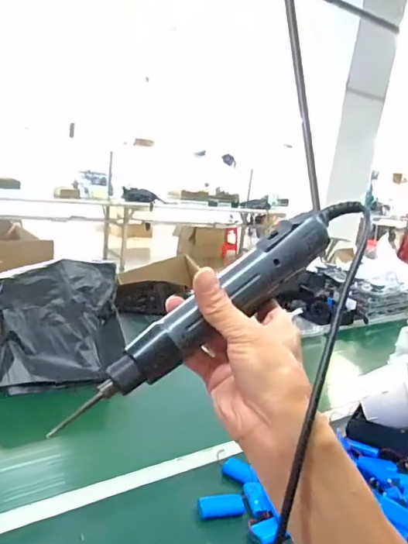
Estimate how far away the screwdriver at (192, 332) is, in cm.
35.1
